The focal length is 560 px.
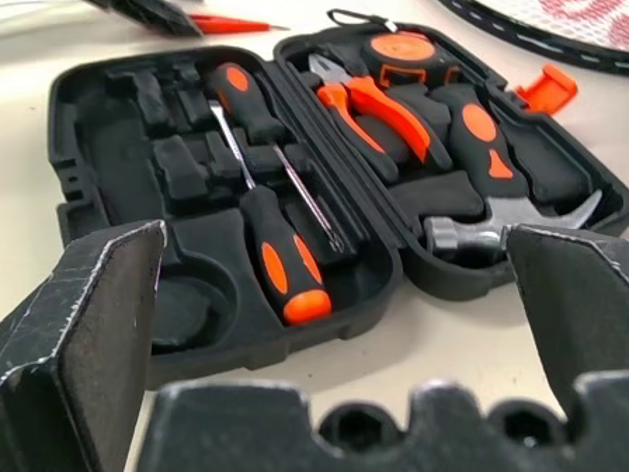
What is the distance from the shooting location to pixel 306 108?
1.111 feet

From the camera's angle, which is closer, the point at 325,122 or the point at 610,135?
the point at 325,122

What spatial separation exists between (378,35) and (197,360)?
30.6 centimetres

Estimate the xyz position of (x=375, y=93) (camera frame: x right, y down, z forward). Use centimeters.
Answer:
(3.9, -9.1, 35.5)

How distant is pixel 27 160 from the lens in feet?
1.066

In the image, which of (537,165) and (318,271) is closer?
(318,271)

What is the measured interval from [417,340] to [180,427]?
21.8 centimetres

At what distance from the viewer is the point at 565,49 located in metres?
0.471

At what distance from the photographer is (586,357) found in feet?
0.260

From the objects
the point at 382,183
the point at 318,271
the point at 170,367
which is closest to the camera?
the point at 170,367

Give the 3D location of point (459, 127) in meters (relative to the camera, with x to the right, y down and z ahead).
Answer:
(0.088, -0.066, 0.337)

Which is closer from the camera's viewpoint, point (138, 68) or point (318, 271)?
point (318, 271)

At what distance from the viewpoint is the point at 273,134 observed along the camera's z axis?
12.67 inches

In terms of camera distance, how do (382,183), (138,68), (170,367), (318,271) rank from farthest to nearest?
(138,68) → (382,183) → (318,271) → (170,367)

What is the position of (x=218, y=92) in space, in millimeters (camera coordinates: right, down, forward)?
(-61, -93, 354)

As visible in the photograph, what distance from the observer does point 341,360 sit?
0.248m

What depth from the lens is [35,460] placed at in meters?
0.061

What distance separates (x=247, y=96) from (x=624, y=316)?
0.301 m

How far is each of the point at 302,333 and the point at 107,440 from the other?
15.6 cm

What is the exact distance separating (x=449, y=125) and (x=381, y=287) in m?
0.138

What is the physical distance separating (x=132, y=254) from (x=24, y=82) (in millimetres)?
365

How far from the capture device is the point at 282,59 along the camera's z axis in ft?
1.235

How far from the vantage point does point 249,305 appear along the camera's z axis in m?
0.235
